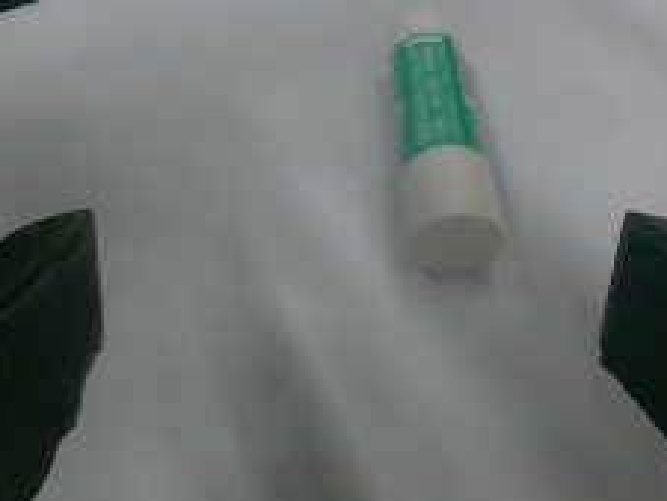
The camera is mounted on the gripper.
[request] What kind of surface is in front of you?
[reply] It is a pale grey-white surface with soft, wrinkle-like shading, like cloth.
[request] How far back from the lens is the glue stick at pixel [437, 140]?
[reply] That's 18.1 centimeters.
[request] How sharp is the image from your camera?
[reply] Blurry and soft
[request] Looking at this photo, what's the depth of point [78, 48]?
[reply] Close to 27.1 centimeters.
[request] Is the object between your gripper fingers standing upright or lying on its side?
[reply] Lying on its side
